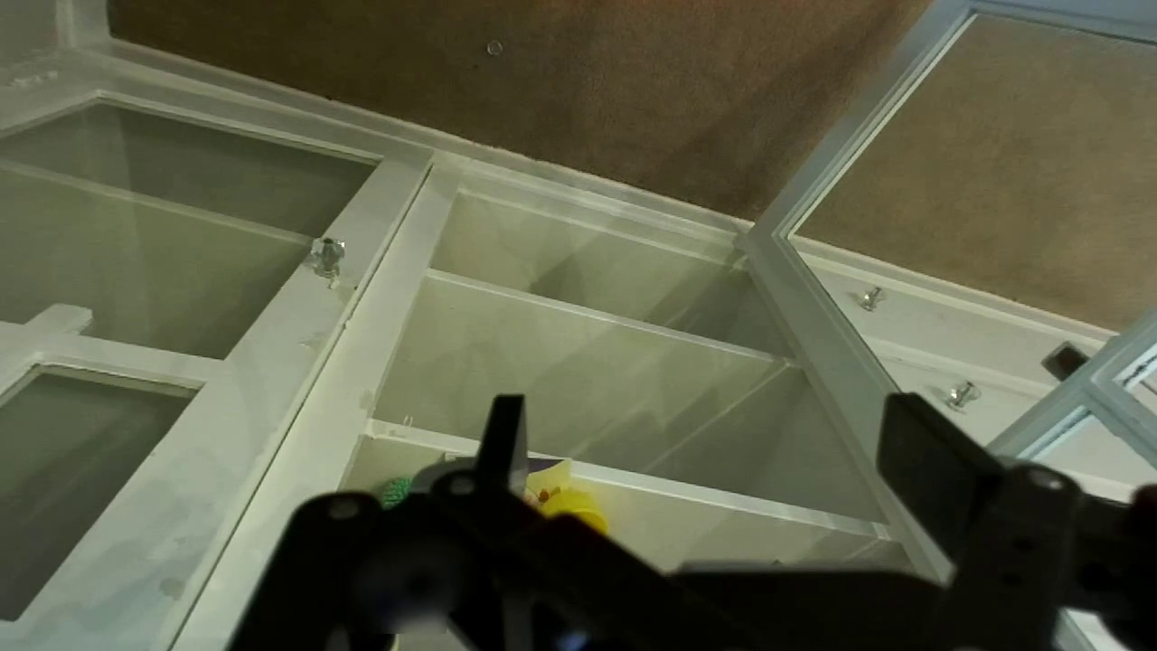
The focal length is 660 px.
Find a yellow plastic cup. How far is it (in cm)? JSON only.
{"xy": [572, 498], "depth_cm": 56.9}
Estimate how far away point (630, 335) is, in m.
0.831
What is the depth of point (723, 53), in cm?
103.0
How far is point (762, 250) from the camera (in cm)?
105.8
